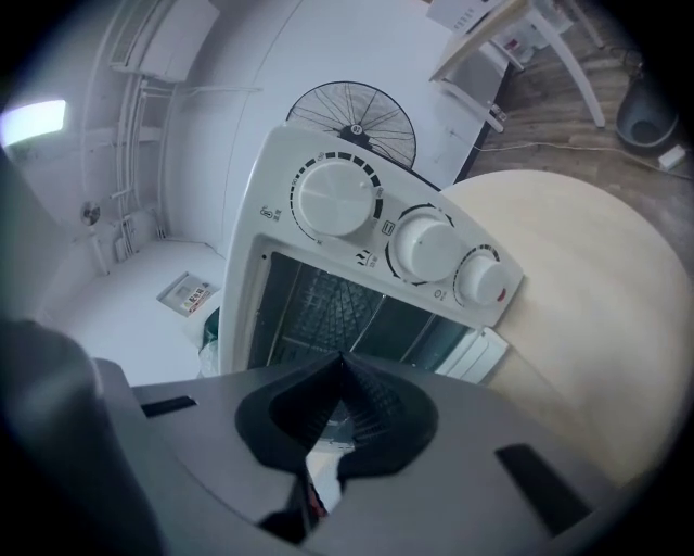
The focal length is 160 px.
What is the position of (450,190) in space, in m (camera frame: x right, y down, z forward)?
(0.241, -0.191, 0.310)

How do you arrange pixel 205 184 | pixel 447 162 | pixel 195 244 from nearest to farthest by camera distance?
pixel 447 162, pixel 205 184, pixel 195 244

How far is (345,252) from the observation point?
0.321 feet

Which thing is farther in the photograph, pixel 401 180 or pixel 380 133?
pixel 380 133

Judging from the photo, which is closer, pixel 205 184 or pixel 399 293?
pixel 399 293

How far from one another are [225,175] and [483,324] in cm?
201.7

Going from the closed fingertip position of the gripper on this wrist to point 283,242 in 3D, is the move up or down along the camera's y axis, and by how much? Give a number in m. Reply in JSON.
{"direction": "up", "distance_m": 0.072}

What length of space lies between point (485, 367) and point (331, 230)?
0.194m

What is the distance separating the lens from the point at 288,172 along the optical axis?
80 mm

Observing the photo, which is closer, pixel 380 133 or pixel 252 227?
pixel 252 227

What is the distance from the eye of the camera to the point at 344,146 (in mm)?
78

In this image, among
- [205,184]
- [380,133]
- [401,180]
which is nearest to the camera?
[401,180]

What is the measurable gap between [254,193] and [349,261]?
70mm

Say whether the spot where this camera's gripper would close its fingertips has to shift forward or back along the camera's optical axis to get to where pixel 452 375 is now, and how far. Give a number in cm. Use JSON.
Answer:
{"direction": "forward", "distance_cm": 4.3}

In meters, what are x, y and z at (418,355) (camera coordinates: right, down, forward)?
(0.109, 0.120, 0.216)

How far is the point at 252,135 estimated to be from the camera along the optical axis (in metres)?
1.075

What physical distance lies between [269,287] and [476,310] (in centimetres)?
18.0

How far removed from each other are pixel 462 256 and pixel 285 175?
12.8 centimetres

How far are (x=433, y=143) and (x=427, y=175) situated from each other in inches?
10.82

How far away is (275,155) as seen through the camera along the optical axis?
0.076m

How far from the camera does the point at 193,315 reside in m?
0.212

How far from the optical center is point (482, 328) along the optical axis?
139 mm

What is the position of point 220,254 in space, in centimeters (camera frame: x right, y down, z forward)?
(-150.4, -24.4, 170.5)

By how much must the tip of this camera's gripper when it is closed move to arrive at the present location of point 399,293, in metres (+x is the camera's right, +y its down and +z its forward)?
(0.047, -0.039, 0.008)

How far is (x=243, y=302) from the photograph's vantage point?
0.354 feet

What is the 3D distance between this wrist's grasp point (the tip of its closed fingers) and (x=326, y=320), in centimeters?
31.6

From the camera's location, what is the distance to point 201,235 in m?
1.595
